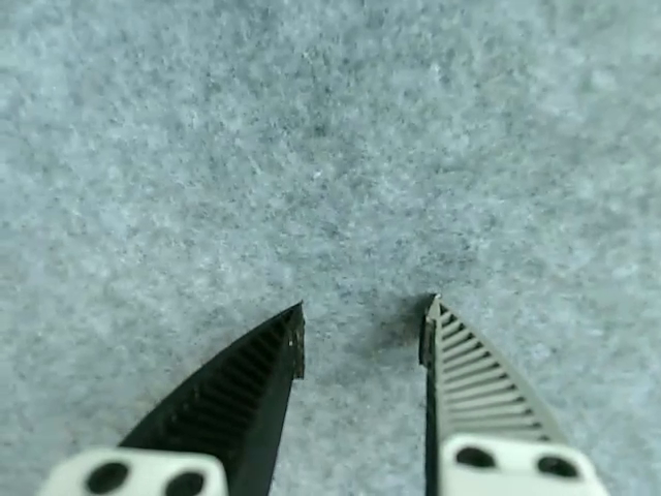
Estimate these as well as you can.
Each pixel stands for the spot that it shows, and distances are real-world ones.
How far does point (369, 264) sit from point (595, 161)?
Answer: Approximately 5.8cm.
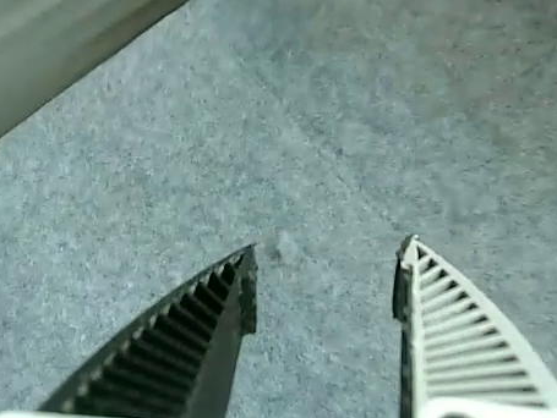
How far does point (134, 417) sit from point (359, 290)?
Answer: Approximately 23.7cm.
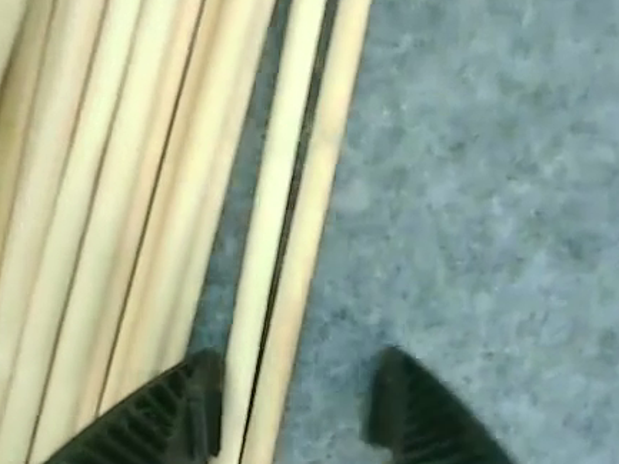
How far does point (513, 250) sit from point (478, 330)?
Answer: Approximately 1.7cm.
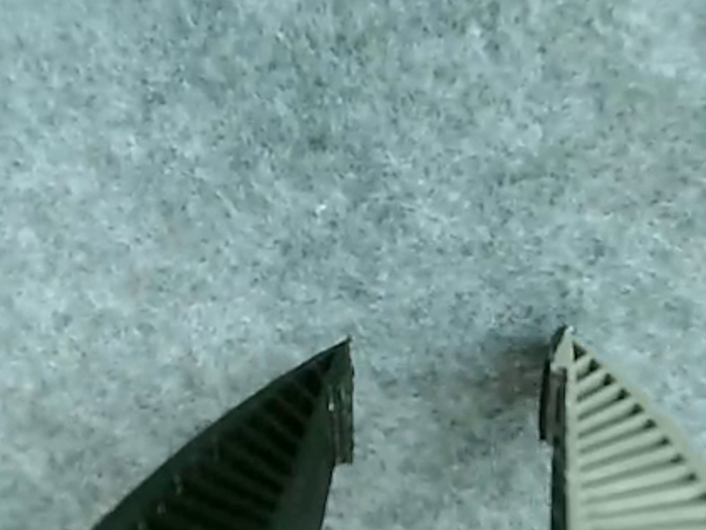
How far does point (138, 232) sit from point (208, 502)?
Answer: Approximately 5.1cm.
